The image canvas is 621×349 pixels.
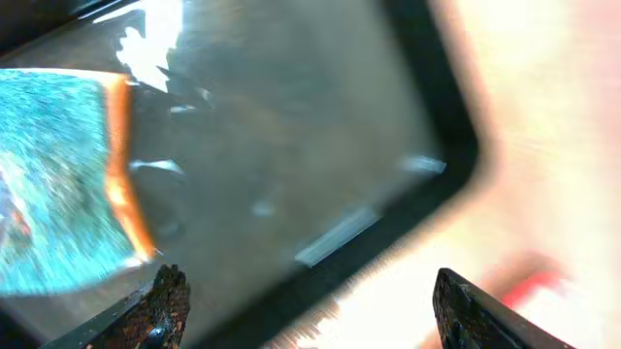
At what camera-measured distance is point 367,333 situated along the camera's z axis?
0.237m

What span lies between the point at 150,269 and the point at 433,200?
0.605 ft

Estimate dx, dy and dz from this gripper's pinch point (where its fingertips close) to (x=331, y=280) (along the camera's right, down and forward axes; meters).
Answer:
(0.014, 0.033, 0.105)

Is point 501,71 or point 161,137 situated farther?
point 501,71

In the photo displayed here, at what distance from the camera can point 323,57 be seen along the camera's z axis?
0.625ft

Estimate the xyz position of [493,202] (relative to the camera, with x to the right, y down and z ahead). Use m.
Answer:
(0.152, 0.022, 0.262)

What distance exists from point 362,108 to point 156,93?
121 millimetres

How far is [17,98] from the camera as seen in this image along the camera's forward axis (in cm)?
14.2

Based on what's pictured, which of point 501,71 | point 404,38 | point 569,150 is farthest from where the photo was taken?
point 569,150

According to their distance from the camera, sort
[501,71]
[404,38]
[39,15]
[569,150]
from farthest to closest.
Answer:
[569,150], [501,71], [404,38], [39,15]

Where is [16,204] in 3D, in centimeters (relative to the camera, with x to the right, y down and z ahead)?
(-14.1, 1.4, 14.9)

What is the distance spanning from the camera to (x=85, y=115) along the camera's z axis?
0.152m

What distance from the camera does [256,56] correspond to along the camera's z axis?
177 millimetres

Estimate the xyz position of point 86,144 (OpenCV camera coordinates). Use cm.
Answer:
(-11.0, -1.5, 15.3)

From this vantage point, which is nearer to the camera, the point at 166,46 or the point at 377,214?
the point at 166,46

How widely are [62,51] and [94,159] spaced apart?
5.2 centimetres

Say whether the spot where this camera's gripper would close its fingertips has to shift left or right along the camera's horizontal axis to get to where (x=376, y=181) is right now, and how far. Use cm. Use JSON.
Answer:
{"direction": "right", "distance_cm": 4.6}

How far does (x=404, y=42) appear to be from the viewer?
204mm

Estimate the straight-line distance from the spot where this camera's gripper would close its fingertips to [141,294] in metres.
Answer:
0.045

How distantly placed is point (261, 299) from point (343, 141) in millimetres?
114

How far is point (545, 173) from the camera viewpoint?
0.278m

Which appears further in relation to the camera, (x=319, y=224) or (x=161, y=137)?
(x=319, y=224)

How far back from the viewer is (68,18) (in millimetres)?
146

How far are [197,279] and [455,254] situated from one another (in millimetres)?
198

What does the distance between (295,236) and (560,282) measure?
0.939ft

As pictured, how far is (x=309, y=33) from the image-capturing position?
18.5 cm

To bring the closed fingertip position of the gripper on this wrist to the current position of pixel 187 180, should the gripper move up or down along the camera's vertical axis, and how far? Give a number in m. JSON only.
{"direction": "up", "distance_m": 0.031}
